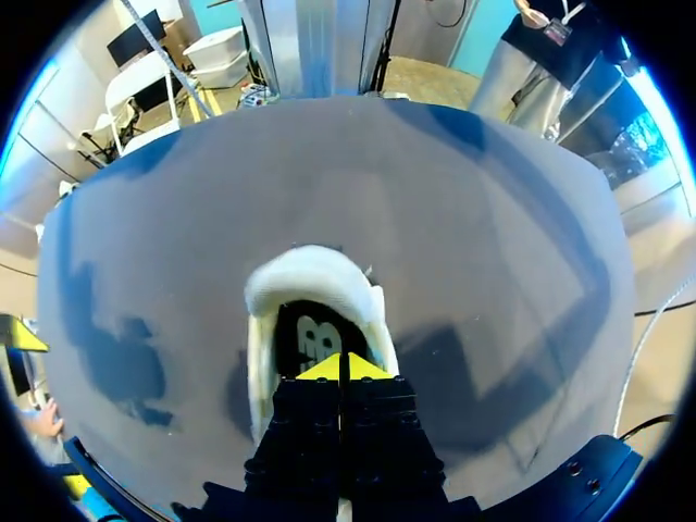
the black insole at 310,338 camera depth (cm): 14
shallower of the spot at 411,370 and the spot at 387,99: spot at 411,370
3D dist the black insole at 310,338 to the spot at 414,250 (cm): 12
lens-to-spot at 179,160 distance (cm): 21
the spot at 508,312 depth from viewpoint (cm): 19
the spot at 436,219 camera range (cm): 21
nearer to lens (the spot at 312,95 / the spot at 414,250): spot at 414,250
